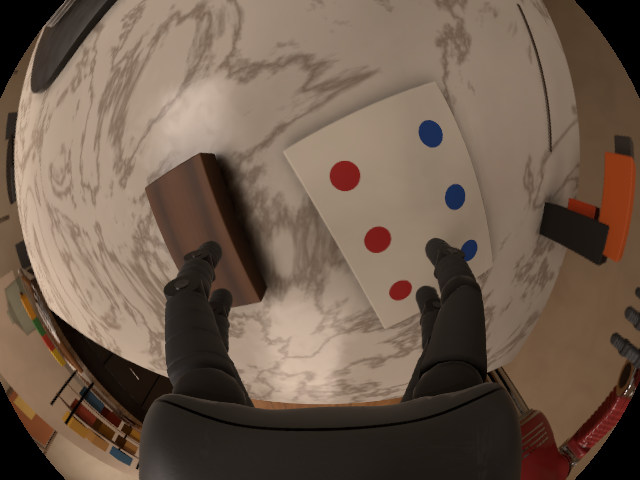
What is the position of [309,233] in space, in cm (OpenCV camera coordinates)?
(-1.0, -0.6, 19.9)

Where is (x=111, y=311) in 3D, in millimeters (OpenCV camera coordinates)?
(-421, 144, 258)

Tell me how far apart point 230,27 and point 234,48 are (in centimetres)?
3.4

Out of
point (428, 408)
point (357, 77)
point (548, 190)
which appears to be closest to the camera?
point (428, 408)

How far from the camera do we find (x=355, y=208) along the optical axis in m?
0.179

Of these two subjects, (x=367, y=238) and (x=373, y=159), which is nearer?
(x=373, y=159)

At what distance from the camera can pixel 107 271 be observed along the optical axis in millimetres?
225

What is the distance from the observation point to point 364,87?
0.152 metres

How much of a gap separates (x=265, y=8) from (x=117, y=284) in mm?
439

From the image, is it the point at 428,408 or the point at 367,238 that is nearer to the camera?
the point at 428,408

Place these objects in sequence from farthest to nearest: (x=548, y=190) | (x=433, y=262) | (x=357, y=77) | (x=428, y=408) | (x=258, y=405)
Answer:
(x=258, y=405), (x=548, y=190), (x=357, y=77), (x=433, y=262), (x=428, y=408)

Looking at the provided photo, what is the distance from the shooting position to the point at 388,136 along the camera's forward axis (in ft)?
0.514

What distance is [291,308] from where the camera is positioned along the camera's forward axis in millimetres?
230

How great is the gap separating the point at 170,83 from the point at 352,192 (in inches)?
9.15

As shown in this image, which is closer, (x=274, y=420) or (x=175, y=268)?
(x=274, y=420)

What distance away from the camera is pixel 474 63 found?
129 mm

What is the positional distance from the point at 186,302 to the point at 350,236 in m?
0.149

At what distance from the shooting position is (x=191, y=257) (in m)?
0.099

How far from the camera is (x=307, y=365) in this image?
0.874 feet

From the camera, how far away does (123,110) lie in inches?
5.73

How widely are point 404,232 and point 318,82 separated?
0.522 feet

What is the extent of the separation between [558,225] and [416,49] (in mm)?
288

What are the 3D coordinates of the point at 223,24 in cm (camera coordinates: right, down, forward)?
(-10.2, -22.8, 12.1)
